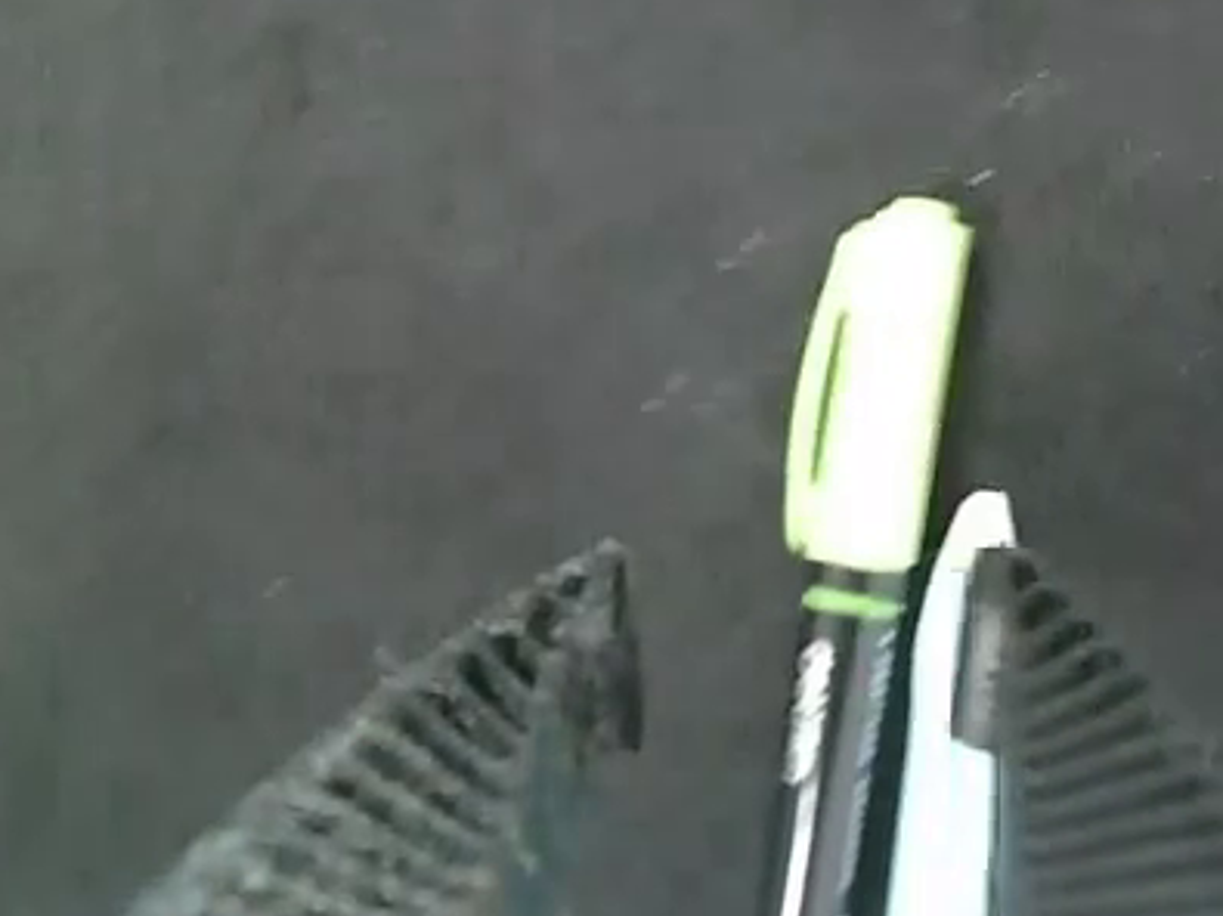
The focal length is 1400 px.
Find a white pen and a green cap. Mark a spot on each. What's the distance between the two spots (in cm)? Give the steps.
White pen: pixel (936, 830), depth ≈ 16.5 cm
Green cap: pixel (874, 379), depth ≈ 16.3 cm
Gap in the image plane ≈ 5.4 cm
Depth gap = 16.5 - 16.3 = 0.2 cm
Total distance = √(gap in the image plane² + depth gap²) = √(5.4² + 0.2²) = 5.4 cm
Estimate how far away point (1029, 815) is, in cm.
9.5
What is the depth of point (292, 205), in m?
0.176
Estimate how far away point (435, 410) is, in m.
0.175
